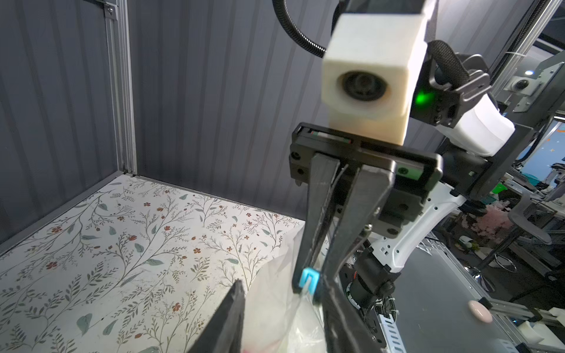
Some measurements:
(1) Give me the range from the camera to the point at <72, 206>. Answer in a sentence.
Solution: From the lens, the point at <72, 206> is about 498 mm away.
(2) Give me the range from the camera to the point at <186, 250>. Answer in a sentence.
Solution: From the lens, the point at <186, 250> is about 486 mm away.
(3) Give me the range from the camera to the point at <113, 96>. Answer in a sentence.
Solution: From the lens, the point at <113, 96> is about 577 mm away.
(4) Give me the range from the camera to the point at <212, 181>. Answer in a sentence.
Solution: From the lens, the point at <212, 181> is about 726 mm away.
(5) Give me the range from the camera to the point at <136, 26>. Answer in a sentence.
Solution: From the lens, the point at <136, 26> is about 524 mm away.
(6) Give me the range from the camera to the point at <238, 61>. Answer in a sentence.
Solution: From the lens, the point at <238, 61> is about 552 mm away.
